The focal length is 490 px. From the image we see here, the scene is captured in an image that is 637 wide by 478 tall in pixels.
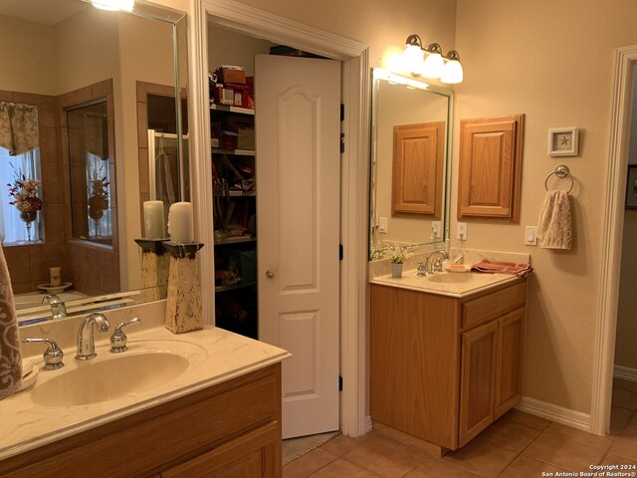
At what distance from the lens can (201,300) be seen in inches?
76.6

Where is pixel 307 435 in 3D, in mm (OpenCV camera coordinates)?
(-66, 1127, 2809)

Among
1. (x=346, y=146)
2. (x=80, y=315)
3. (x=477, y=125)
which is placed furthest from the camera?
(x=477, y=125)

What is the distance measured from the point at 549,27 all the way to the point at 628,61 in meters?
0.50

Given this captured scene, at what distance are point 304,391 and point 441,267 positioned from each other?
1176 millimetres

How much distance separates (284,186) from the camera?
104 inches

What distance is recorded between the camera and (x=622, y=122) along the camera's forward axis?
8.72ft

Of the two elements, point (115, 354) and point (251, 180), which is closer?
point (115, 354)

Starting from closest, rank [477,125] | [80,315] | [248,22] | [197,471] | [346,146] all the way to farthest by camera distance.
[197,471], [80,315], [248,22], [346,146], [477,125]

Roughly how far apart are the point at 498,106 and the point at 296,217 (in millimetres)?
1532

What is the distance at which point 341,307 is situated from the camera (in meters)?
2.78

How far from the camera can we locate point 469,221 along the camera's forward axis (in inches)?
130

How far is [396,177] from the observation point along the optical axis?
2.97 metres

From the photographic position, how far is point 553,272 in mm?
2967

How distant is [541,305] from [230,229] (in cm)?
201

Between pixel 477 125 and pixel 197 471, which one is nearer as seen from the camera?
pixel 197 471

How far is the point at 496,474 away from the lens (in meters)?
2.44

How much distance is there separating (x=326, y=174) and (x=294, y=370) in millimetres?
1105

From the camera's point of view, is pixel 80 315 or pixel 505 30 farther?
pixel 505 30

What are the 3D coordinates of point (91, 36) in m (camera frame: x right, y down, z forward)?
(-0.78, -0.70, 1.69)

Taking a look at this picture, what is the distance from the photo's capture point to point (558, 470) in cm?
247

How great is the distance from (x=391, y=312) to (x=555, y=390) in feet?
3.99

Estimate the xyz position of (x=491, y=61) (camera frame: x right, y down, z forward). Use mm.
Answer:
(1105, -1137, 3135)
